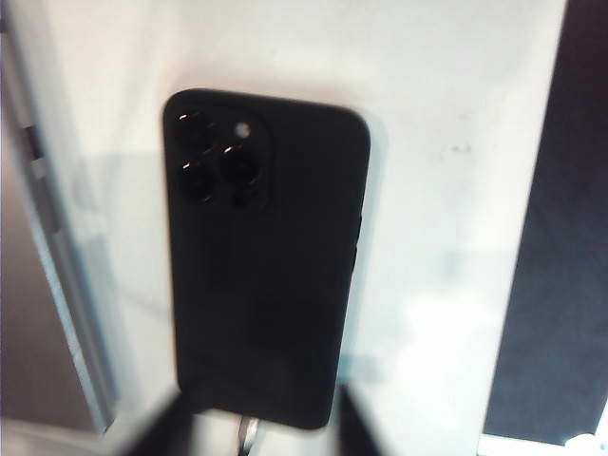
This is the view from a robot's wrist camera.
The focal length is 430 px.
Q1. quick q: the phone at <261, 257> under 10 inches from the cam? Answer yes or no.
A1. yes

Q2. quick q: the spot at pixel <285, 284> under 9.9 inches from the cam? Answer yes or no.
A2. yes

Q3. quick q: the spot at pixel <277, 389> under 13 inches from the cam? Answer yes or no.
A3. yes

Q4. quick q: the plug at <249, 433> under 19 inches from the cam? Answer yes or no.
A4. yes

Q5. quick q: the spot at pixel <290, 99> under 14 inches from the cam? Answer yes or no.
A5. yes

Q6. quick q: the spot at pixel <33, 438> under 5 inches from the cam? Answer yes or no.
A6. no

